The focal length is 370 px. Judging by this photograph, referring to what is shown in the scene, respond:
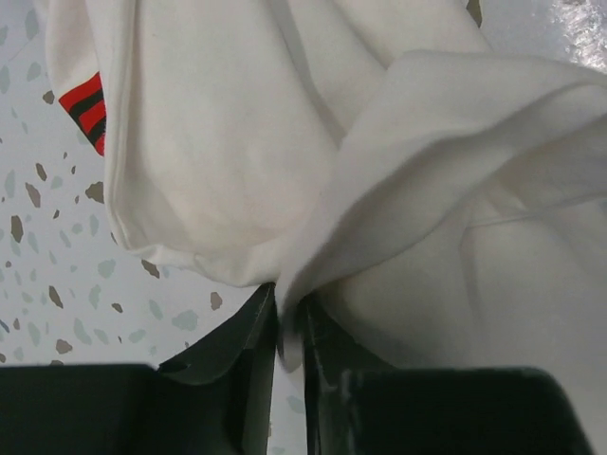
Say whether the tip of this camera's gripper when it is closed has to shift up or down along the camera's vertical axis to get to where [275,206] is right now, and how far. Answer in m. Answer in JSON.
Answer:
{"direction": "up", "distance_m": 0.034}

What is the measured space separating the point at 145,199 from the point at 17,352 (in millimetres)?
269

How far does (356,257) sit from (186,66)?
0.313 ft

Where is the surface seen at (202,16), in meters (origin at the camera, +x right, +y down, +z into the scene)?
(-0.040, -0.079, 0.135)

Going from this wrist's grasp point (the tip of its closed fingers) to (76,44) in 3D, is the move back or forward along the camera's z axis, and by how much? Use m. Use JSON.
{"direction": "forward", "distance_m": 0.026}

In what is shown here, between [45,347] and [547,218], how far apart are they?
0.350 m

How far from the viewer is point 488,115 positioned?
10.0cm

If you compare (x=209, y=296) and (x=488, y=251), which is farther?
(x=209, y=296)

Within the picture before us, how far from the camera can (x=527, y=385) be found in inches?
1.30

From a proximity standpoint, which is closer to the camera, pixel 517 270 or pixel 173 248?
pixel 517 270

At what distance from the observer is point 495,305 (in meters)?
0.128

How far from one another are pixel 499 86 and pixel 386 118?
3.1 cm

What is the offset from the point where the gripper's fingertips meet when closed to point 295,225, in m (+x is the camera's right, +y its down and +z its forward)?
(0.003, -0.026, -0.011)

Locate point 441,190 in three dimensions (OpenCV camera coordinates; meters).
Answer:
(0.041, -0.012, 0.114)

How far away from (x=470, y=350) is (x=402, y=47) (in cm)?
11.5

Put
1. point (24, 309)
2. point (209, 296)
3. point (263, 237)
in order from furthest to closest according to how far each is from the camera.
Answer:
point (24, 309) > point (209, 296) > point (263, 237)

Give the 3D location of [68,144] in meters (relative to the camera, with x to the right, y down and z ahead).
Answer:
(-0.159, -0.057, 0.241)

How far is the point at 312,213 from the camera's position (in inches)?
5.03

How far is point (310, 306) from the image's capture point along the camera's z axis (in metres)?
0.120

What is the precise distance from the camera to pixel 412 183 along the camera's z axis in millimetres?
112

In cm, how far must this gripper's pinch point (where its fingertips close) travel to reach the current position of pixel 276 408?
9.5

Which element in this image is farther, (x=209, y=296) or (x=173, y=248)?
(x=209, y=296)

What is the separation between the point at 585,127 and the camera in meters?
0.099

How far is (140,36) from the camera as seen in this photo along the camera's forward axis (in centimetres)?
14.2

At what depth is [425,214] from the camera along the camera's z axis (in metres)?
0.118

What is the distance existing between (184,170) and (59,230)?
174mm

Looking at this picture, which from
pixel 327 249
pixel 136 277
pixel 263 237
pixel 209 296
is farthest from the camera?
pixel 136 277
